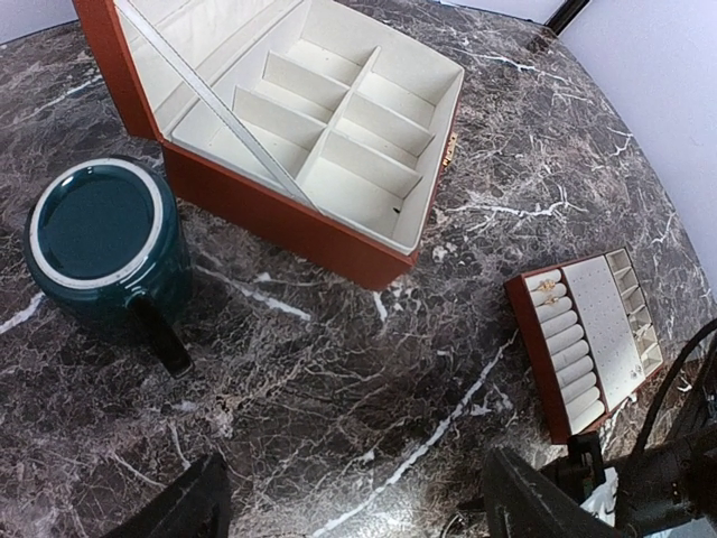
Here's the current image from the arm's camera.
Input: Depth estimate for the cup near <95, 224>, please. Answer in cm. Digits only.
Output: 15.2
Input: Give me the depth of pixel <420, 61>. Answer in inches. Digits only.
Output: 13.1
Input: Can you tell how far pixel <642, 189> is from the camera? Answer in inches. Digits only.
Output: 20.1
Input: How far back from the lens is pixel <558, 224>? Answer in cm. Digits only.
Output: 38.3
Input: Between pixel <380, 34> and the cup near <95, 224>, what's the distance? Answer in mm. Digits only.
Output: 303
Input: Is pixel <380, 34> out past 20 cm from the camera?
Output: yes
